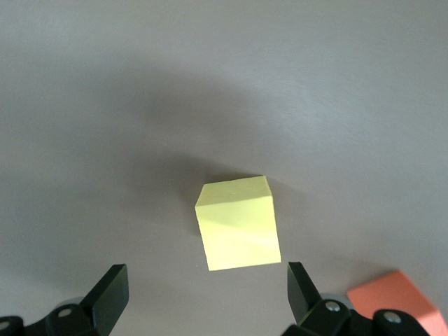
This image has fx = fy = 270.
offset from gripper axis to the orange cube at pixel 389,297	Right: 17.1 centimeters; down: 7.7 centimeters.
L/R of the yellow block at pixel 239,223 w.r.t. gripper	Right.
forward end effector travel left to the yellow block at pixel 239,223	5.4 centimeters.
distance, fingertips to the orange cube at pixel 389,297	20.7 centimeters.
